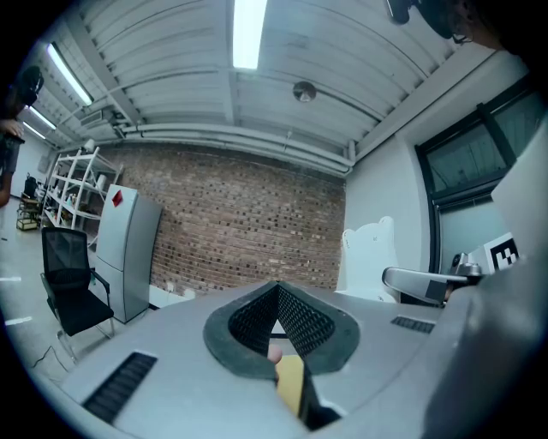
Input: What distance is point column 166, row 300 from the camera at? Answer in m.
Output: About 1.204 metres.
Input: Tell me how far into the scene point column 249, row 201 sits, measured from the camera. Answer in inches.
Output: About 63.5 inches.
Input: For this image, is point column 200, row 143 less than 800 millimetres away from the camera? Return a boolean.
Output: False
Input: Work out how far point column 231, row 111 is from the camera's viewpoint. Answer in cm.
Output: About 118.8 centimetres.
